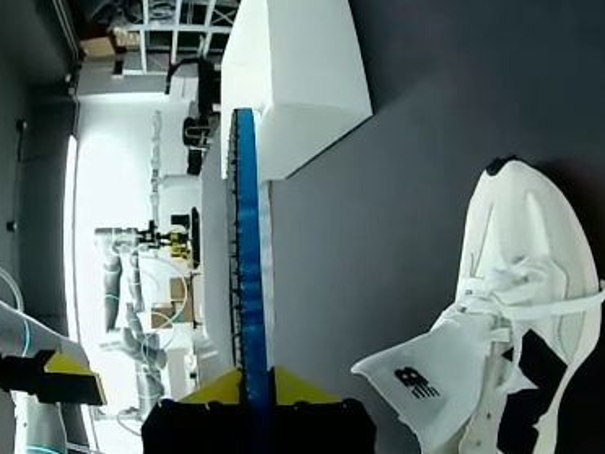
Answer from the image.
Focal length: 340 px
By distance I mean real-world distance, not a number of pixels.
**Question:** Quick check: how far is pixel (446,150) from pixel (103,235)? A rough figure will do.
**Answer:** About 156 cm.

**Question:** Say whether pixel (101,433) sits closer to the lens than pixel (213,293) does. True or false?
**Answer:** False

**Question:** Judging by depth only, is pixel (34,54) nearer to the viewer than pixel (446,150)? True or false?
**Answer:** False

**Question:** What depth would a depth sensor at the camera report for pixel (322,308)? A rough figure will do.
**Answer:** 59 cm or so.

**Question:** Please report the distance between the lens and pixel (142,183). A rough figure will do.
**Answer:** That's 440 cm.

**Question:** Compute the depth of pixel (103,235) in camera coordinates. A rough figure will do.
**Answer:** That's 143 cm.

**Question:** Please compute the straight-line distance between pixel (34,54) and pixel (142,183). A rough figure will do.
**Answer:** It's about 249 cm.

